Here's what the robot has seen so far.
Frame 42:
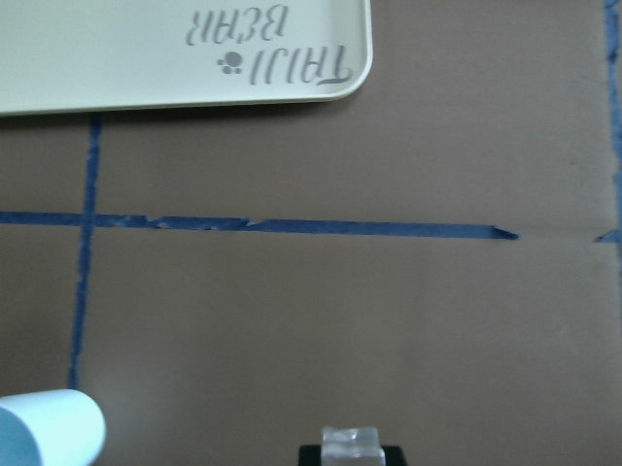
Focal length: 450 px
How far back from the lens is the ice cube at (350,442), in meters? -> 0.16
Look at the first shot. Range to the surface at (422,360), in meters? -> 0.31
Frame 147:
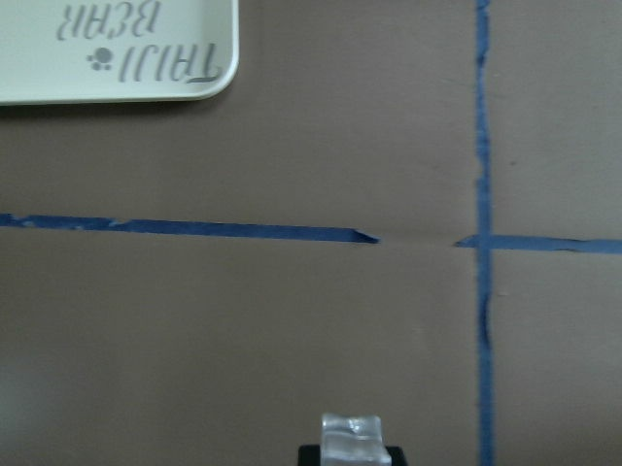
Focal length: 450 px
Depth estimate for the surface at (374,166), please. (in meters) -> 0.33
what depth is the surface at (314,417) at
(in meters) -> 0.31
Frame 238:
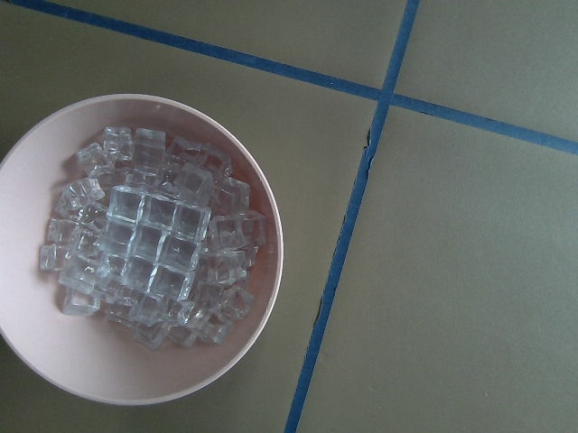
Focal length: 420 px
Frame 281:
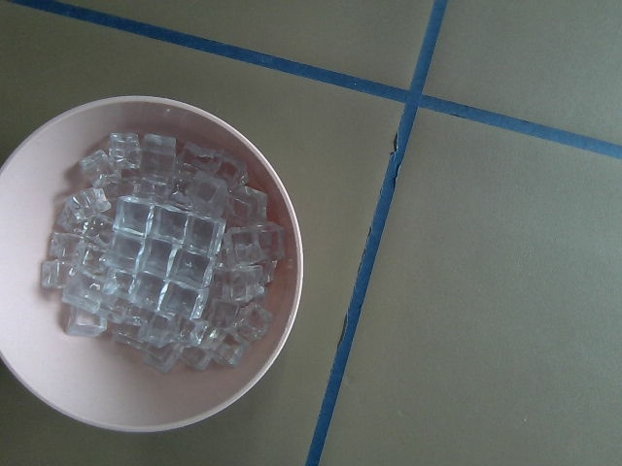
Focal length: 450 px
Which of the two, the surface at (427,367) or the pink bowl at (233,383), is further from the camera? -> surface at (427,367)
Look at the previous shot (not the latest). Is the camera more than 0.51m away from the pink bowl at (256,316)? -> No.
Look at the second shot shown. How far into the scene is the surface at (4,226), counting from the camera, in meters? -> 0.34
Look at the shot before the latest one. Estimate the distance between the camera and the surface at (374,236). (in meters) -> 0.36
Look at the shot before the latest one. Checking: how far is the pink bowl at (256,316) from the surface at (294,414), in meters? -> 0.13
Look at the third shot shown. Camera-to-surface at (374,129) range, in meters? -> 0.35
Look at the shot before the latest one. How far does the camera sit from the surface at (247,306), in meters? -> 0.31
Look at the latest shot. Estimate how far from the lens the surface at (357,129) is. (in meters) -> 0.35
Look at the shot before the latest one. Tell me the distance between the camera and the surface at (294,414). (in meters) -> 0.36
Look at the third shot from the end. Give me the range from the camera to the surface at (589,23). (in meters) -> 0.33
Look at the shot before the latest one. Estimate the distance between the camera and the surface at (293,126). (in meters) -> 0.36
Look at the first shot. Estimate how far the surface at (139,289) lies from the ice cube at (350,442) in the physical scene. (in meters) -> 0.23
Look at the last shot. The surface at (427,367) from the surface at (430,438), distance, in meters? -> 0.06
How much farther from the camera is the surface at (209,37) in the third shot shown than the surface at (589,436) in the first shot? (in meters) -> 0.06
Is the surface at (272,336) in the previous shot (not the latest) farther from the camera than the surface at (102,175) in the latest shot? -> Yes.
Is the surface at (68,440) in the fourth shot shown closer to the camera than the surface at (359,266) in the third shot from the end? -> No.
